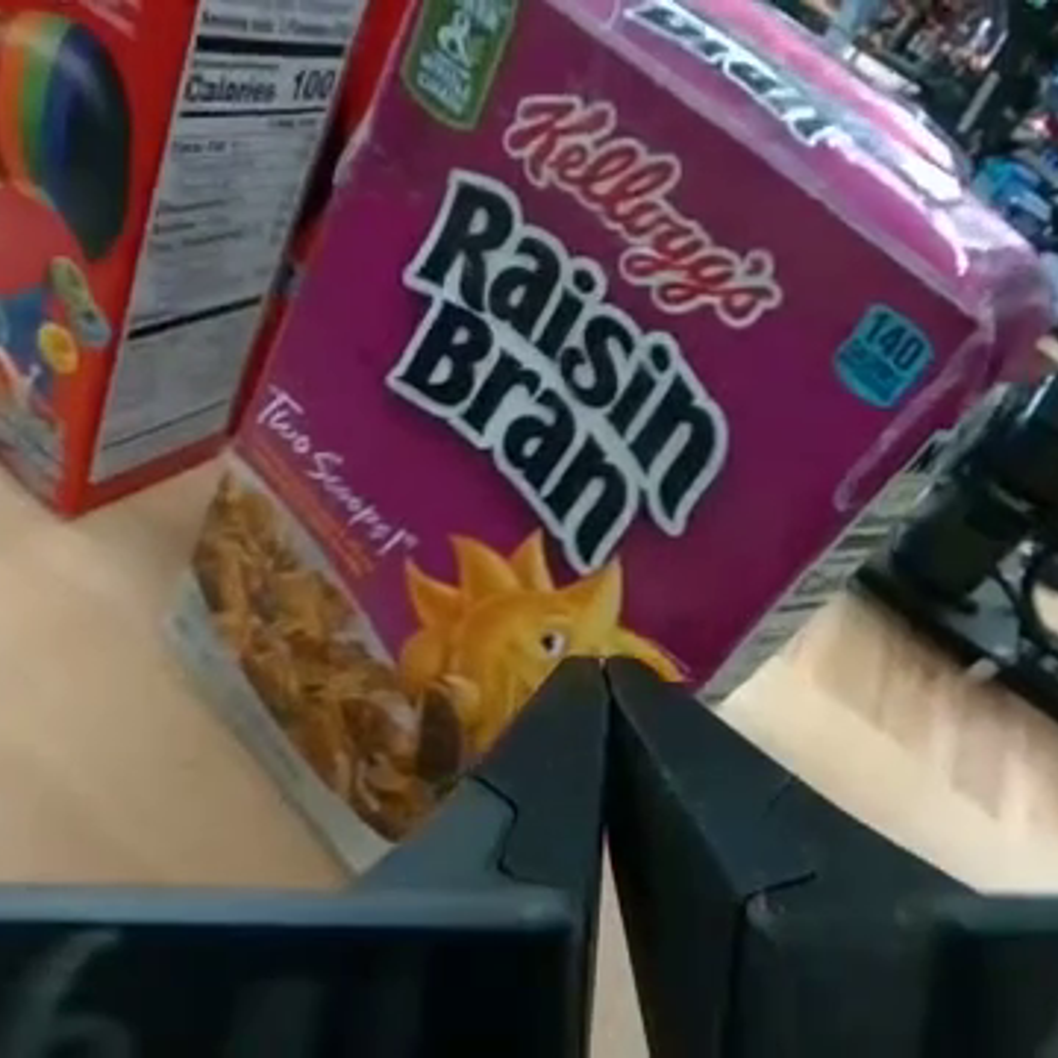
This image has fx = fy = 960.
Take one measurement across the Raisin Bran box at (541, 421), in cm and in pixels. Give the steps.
Actual size ≈ 7.5 cm
Opposite edges: (314, 251), (803, 618)
Size in the image = sqrt((803 - 314)^2 + (618 - 251)^2) = 611 px
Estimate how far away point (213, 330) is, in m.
0.178
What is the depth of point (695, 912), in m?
0.069
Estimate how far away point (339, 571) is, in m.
0.134
